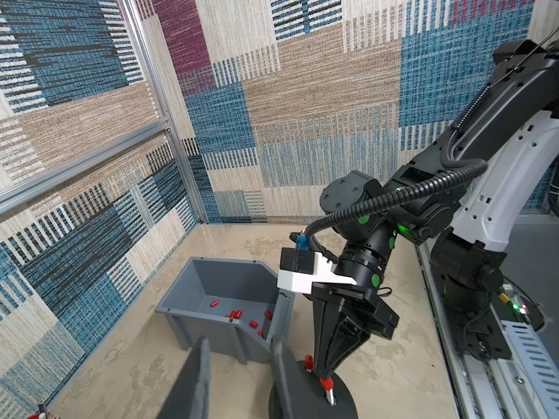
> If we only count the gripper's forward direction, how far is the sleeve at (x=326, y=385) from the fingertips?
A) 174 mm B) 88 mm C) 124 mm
C
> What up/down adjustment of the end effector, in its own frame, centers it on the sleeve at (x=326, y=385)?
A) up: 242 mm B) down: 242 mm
B
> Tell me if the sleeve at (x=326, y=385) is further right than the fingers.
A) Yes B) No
A
